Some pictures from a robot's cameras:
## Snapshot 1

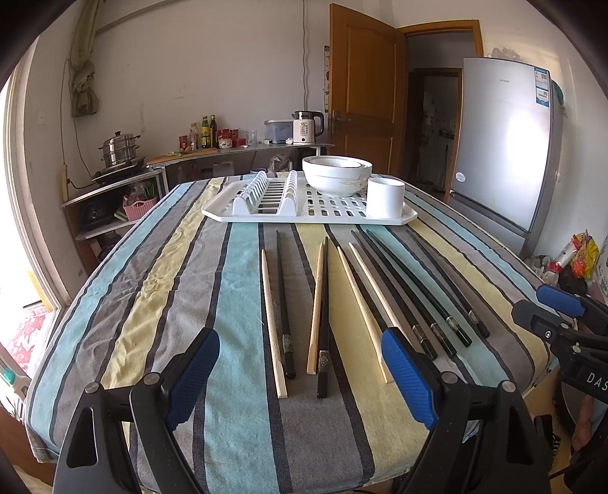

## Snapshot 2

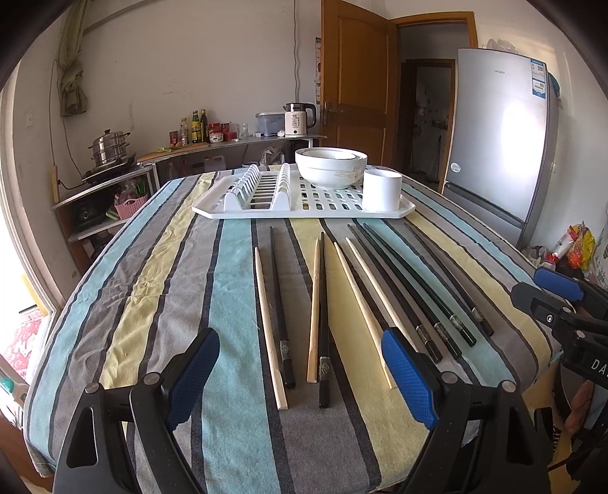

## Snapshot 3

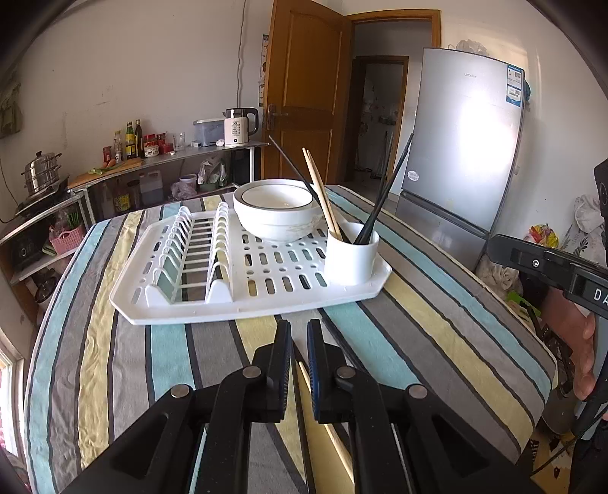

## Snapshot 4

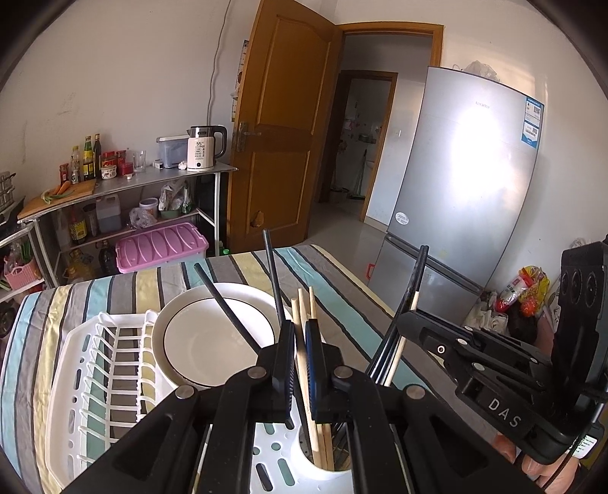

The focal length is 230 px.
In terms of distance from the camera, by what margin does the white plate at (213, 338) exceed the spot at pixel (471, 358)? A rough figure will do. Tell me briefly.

It's 15 centimetres deeper.

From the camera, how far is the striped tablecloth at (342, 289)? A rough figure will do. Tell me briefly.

I'd say 45 centimetres.

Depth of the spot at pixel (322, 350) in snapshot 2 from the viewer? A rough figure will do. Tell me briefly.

Roughly 17 centimetres from the viewpoint.

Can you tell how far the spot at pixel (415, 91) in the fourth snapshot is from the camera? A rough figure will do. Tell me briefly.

It's about 181 centimetres away.

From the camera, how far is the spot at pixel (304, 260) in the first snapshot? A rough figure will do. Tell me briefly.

29 centimetres or so.

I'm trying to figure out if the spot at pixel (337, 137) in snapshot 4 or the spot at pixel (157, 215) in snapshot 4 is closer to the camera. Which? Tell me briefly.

The spot at pixel (157, 215) in snapshot 4 is nearer.

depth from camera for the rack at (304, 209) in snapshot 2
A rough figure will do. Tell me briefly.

37 centimetres, roughly.

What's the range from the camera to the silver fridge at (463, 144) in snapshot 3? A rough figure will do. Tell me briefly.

It's 69 centimetres away.

